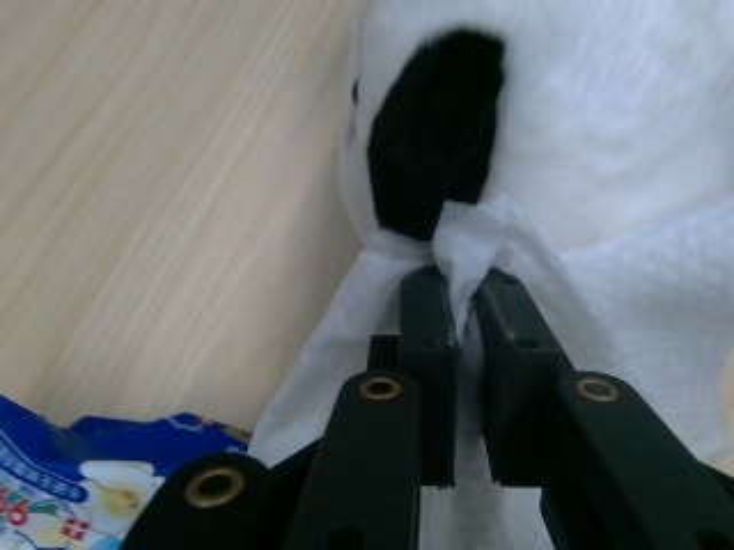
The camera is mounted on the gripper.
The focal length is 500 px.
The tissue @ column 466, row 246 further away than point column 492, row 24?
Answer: no
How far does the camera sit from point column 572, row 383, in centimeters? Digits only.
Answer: 6.8
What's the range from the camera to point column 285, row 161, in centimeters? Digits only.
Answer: 22.9
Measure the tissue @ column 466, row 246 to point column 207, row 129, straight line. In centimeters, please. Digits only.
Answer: 18.3
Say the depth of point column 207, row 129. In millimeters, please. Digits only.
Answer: 239
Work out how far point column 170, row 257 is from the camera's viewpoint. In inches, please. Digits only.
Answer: 8.5
